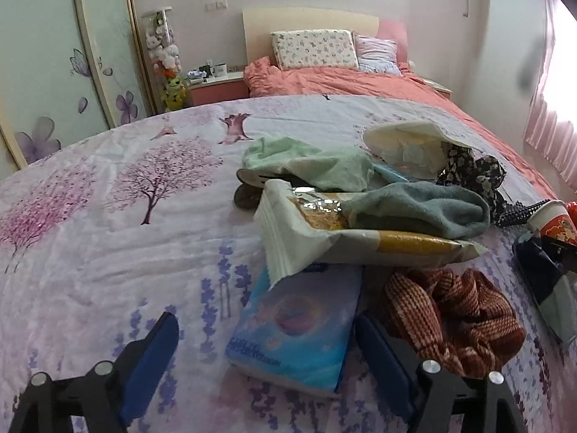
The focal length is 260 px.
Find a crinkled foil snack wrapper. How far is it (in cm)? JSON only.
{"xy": [305, 229], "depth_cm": 9.9}
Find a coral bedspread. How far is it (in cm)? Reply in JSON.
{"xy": [264, 77], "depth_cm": 133.3}
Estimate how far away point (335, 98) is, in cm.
36.6
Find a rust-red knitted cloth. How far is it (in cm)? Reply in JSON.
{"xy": [430, 293], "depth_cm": 10.9}
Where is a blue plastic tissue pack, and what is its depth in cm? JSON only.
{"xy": [291, 334], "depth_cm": 11.0}
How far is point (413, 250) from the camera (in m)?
0.106
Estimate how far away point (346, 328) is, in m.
0.110
